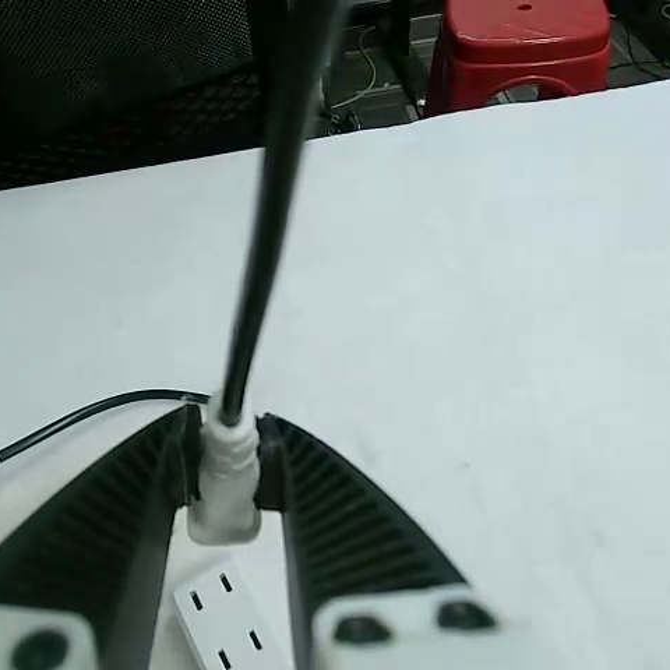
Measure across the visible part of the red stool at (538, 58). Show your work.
Real span ≈ 20.5 cm
Endpoints: (433, 58), (609, 58)
Span in the image = 609 - 433 = 176 px
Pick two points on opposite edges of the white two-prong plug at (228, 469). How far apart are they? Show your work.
Real span ≈ 1.2 cm
Endpoints: (198, 469), (258, 469)
Span in the image = 258 - 198 = 60 px
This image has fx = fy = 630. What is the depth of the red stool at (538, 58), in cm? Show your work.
Depth = focal length · real span / span in the image = 630 · 20.5 / 176 = 73.4 cm
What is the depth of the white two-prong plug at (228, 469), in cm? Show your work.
Depth = focal length · real span / span in the image = 630 · 1.2 / 60 = 12.6 cm
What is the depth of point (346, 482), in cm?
10.7
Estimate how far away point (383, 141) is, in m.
0.425
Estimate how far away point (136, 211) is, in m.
0.418
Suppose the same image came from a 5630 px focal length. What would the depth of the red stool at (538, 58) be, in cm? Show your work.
Depth = focal length · real span / span in the image = 5630 · 20.5 / 176 = 655.8 cm
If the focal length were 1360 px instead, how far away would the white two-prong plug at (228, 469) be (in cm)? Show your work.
Depth = focal length · real span / span in the image = 1360 · 1.2 / 60 = 27.2 cm
